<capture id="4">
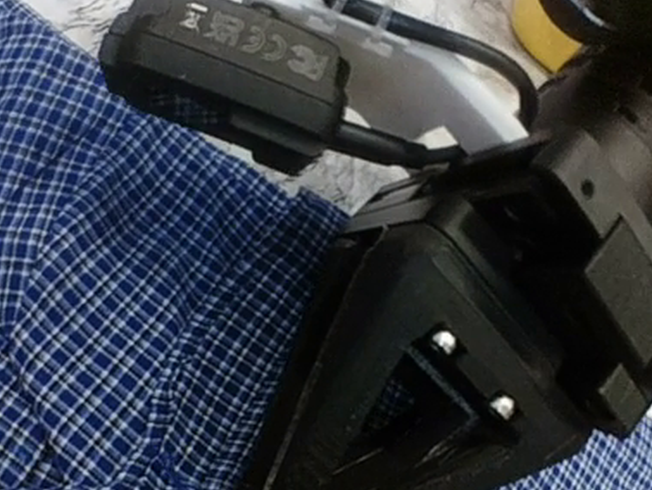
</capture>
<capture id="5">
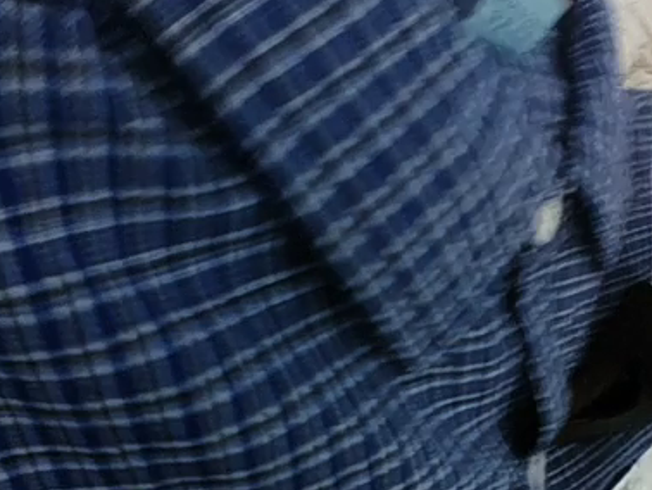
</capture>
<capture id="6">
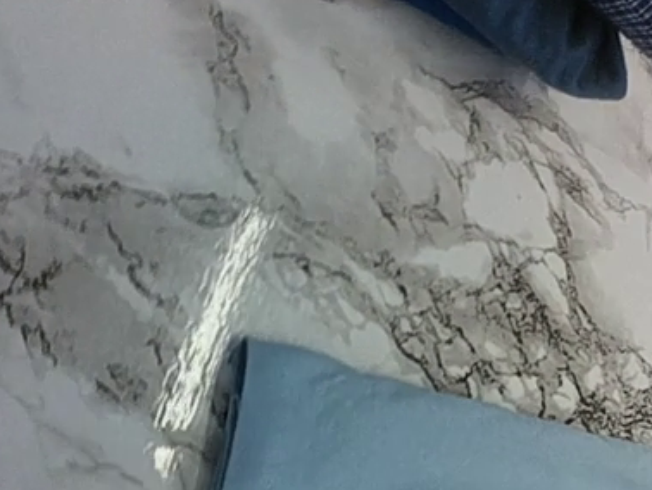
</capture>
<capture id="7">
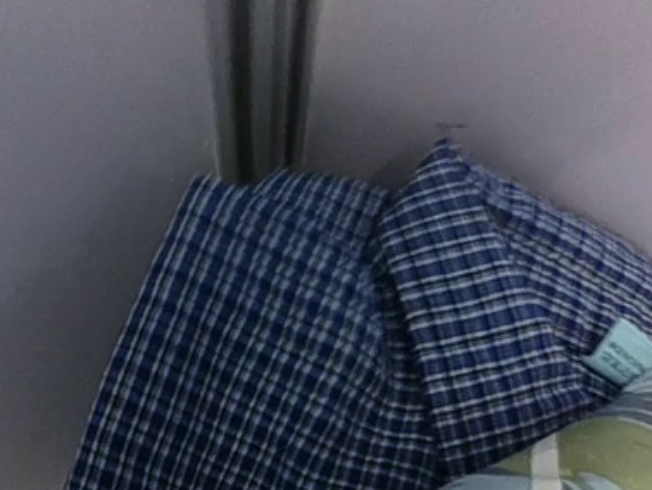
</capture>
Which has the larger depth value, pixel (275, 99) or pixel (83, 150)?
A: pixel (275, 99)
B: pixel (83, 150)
A
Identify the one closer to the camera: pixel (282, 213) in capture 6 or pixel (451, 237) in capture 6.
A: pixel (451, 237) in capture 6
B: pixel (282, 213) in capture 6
B
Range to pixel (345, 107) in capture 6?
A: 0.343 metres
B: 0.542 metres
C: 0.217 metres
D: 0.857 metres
C
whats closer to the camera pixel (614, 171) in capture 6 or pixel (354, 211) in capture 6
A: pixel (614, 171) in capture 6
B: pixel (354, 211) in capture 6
B
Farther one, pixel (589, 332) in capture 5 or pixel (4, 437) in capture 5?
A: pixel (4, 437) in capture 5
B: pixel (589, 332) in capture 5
B
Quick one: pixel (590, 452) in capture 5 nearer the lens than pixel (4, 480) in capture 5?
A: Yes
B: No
B
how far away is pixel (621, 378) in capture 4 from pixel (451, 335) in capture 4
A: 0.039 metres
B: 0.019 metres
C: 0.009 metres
A
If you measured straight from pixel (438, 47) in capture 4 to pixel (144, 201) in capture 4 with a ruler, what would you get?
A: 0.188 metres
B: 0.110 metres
B
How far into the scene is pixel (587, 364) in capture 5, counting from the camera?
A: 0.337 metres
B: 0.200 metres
B
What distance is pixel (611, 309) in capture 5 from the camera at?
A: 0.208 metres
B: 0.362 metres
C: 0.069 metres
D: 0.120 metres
A
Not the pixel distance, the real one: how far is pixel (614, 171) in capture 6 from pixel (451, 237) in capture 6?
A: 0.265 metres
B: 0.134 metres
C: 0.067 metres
B
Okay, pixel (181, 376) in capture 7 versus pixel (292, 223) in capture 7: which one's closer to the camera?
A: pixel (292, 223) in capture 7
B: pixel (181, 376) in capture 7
B
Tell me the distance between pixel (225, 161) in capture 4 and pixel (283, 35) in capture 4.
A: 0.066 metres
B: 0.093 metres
B
